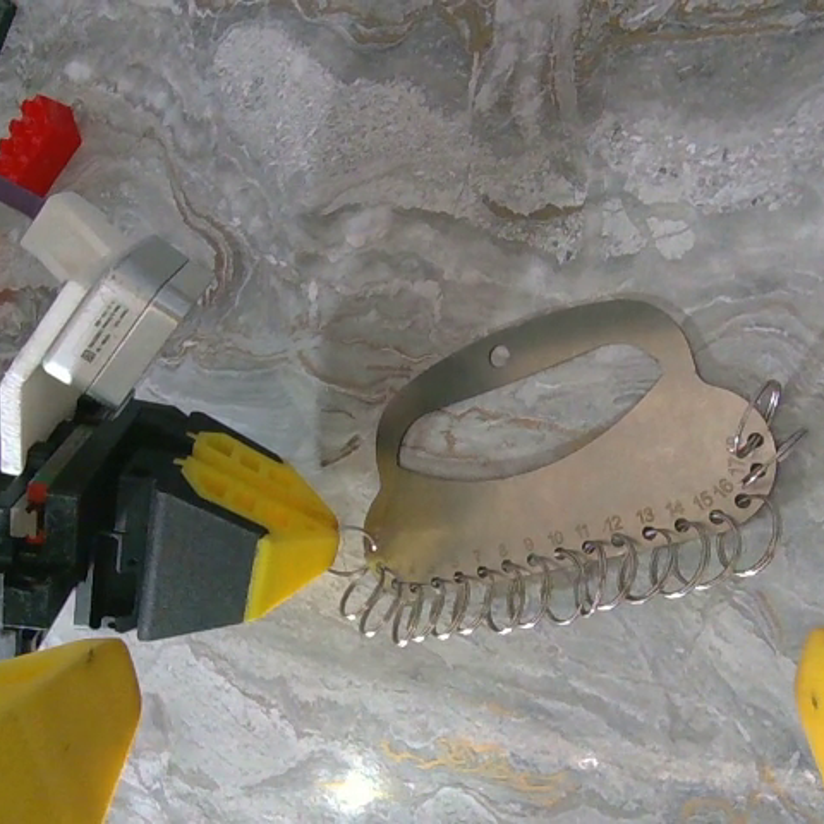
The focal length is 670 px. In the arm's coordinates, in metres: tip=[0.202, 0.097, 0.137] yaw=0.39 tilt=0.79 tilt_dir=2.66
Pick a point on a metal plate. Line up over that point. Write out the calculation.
Metal plate: pixel (661, 467)
Spot straight below the gripper: (694, 577)
Error right in the picture ≈ -0.007 m
Error up in the picture ≈ 0.032 m
Picture right, in the arm's axes = (cos(yaw), sin(yaw)) = (cos(0.39), sin(0.39)) = (0.925, 0.380)
Picture up, in the arm's axes = (-sin(yaw), cos(yaw)) = (-0.380, 0.925)
Move = error right * picture right + error up * picture up = -0.007 * (0.925, 0.380) + 0.032 * (-0.380, 0.925) = (-0.019, 0.027) m
Target = tip + move = (0.202, 0.097) + (-0.019, 0.027) = (0.183, 0.124) m
Distance to move = sqrt((-0.019)^2 + 0.027^2) = 0.033 m
Lined up to begin with (within 0.02 m)? 0.033 >= 0.02, so no
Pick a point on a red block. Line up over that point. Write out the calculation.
Red block: pixel (40, 145)
Spot straight below the gripper: (694, 577)
Error right in the picture ≈ -0.352 m
Error up in the picture ≈ 0.236 m
Picture right, in the arm's axes = (cos(yaw), sin(yaw)) = (cos(0.39), sin(0.39)) = (0.925, 0.380)
Picture up, in the arm's axes = (-sin(yaw), cos(yaw)) = (-0.380, 0.925)
Move = error right * picture right + error up * picture up = -0.352 * (0.925, 0.380) + 0.236 * (-0.380, 0.925) = (-0.415, 0.085) m
Target = tip + move = (0.202, 0.097) + (-0.415, 0.085) = (-0.213, 0.182) m
Distance to move = sqrt((-0.415)^2 + 0.085^2) = 0.424 m
Lined up to begin with (within 0.02 m)? 0.424 >= 0.02, so no
